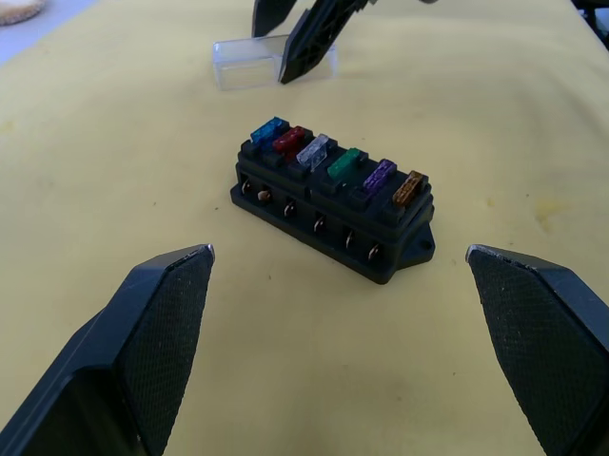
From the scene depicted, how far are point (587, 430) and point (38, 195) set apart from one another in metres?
0.26

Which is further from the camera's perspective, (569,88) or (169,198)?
(569,88)

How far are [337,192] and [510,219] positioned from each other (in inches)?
3.70

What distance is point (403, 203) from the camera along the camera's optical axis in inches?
6.01

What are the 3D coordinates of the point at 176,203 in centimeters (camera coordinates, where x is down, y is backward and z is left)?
(-1.1, -21.1, 7.1)

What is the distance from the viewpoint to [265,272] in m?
0.18

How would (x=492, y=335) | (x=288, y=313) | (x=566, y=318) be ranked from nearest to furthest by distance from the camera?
(x=566, y=318) → (x=492, y=335) → (x=288, y=313)

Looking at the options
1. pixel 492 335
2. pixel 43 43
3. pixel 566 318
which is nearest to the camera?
pixel 566 318

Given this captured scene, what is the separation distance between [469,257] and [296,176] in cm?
9.1

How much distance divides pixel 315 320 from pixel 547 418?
99 mm

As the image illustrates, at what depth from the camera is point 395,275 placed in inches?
6.77

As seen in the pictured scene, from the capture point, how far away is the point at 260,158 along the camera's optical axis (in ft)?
0.61

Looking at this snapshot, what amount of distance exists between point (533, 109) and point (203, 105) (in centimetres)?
23.2

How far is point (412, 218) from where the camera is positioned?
0.16 metres

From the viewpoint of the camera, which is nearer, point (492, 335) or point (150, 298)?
point (150, 298)

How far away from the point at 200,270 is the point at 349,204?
3.33 inches

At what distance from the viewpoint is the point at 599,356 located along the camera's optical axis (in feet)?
0.19

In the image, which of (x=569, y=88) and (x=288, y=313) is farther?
(x=569, y=88)

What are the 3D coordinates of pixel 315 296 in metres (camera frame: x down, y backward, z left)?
(0.033, -0.168, -0.006)

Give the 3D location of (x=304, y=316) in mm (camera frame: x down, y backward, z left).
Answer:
(40, -161, -1)

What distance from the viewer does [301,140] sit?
187mm

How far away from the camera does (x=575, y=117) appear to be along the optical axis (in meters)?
0.24

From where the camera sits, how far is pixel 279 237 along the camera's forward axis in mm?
192
